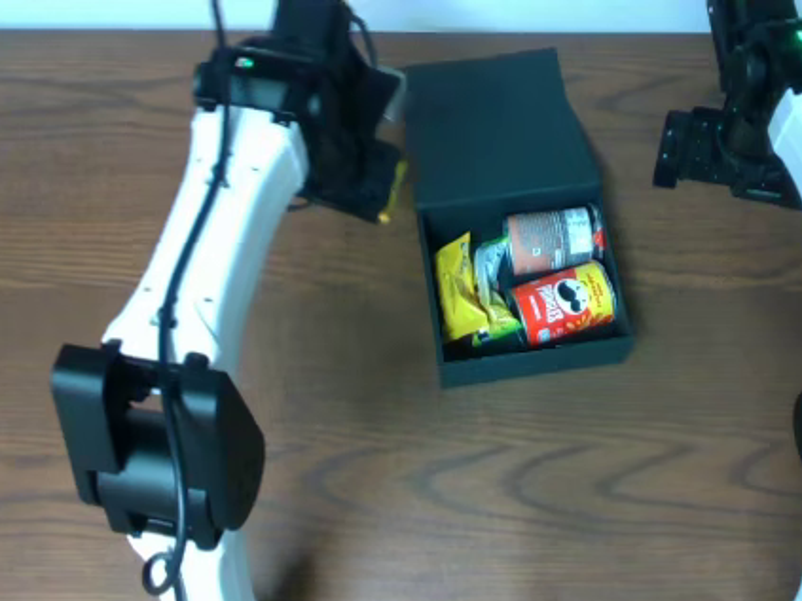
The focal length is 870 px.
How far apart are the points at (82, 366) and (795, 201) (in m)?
0.581
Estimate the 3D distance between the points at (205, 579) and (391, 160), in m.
0.364
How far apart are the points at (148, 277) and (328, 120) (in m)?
0.180
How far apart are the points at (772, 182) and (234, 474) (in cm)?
50.2
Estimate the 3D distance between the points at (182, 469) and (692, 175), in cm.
48.4
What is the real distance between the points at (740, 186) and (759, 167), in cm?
3.7
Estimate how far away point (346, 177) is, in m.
0.712
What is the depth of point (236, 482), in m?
0.509
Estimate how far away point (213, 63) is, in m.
0.559
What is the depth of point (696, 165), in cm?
74.7
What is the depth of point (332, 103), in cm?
60.1
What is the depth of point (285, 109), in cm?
54.4
